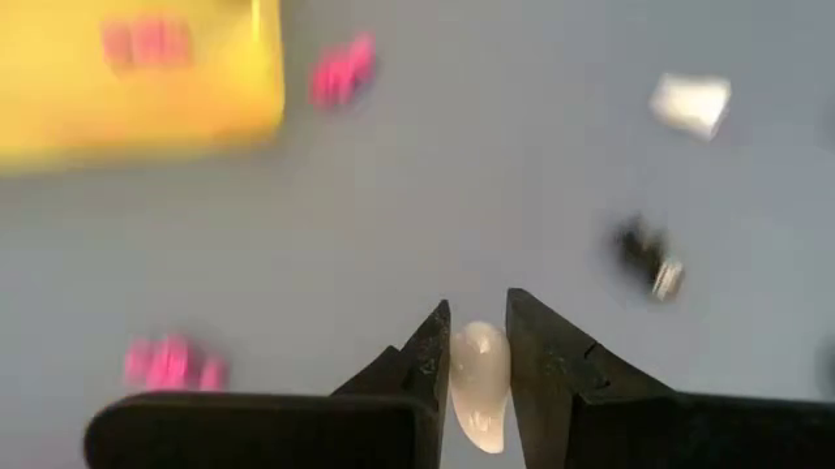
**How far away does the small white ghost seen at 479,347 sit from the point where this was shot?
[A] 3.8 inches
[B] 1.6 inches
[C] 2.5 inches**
A

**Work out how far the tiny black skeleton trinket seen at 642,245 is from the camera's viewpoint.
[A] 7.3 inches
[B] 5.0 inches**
A

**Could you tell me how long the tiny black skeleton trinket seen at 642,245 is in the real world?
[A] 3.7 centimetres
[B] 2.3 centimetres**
A

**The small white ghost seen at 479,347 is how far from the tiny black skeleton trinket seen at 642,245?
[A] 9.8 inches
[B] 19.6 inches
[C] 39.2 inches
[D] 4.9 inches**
D

